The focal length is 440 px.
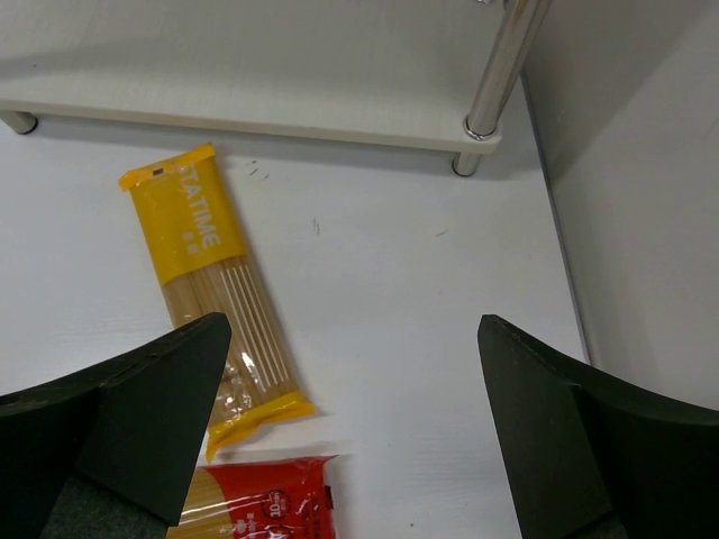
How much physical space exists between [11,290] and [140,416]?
0.42 metres

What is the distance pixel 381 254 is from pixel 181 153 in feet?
0.76

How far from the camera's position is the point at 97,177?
438mm

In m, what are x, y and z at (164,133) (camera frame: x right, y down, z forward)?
(-0.213, -0.139, 0.455)

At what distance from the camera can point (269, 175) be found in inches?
17.37

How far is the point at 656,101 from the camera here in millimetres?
339

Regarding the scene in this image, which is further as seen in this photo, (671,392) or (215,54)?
(215,54)

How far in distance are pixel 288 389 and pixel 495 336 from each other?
0.877ft

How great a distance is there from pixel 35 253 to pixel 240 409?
10.04 inches

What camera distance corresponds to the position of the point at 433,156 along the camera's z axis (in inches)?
17.81

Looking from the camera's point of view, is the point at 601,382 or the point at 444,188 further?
the point at 444,188

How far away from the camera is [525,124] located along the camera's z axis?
466 millimetres

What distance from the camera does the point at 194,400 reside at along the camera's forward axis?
12.1 cm

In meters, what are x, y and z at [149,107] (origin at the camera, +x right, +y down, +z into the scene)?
(-0.196, -0.142, 0.390)

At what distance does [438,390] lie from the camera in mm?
380

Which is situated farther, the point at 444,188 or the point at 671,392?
the point at 444,188

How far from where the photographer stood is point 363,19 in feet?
1.40

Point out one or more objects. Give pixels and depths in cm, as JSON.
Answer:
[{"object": "yellow packet", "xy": [215, 297], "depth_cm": 37.9}, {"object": "silver shelf leg", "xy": [500, 67], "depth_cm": 31.1}]
